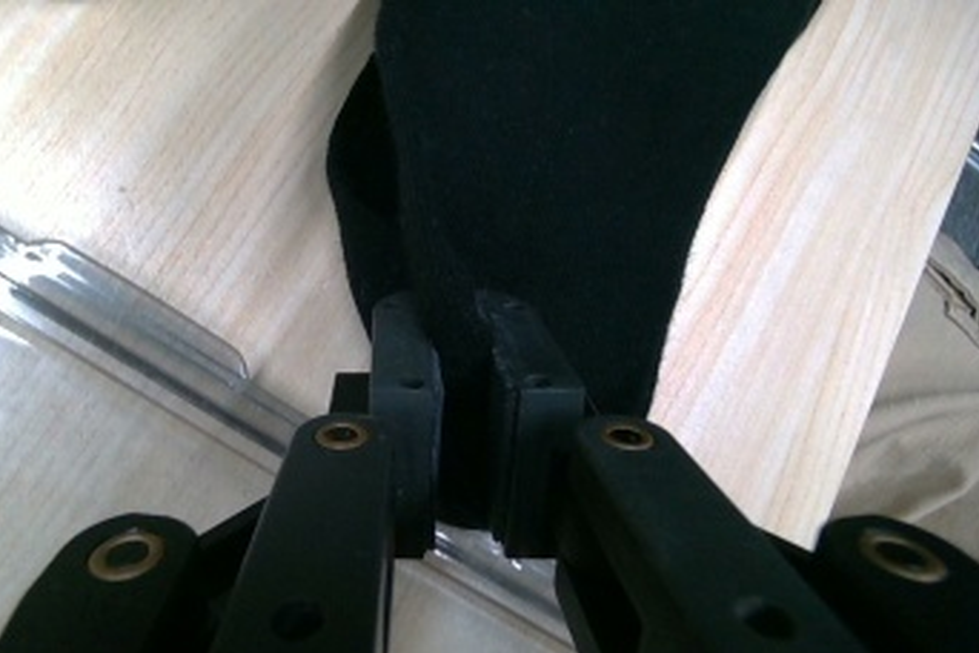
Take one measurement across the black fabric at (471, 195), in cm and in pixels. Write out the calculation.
True size ≈ 7.9 cm
Edges: (333, 138), (677, 281)
Apparent size = √((677 − 333)² + (281 − 138)²) = 373 px
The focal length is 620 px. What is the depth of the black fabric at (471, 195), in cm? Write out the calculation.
Depth = focal length × true size / apparent size = 620 × 7.9 / 373 = 13.1 cm
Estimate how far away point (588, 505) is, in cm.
6.7
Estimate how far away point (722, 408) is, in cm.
13.7
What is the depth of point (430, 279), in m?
0.088
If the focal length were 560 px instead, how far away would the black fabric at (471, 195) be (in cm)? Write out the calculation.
Depth = focal length × true size / apparent size = 560 × 7.9 / 373 = 11.9 cm
